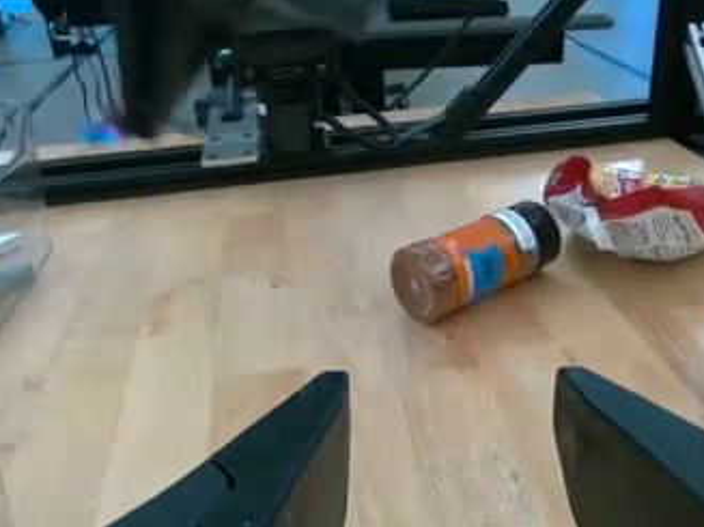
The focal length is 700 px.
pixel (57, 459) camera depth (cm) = 33.0
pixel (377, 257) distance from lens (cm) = 48.5
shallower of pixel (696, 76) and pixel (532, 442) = pixel (532, 442)
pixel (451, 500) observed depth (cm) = 28.7
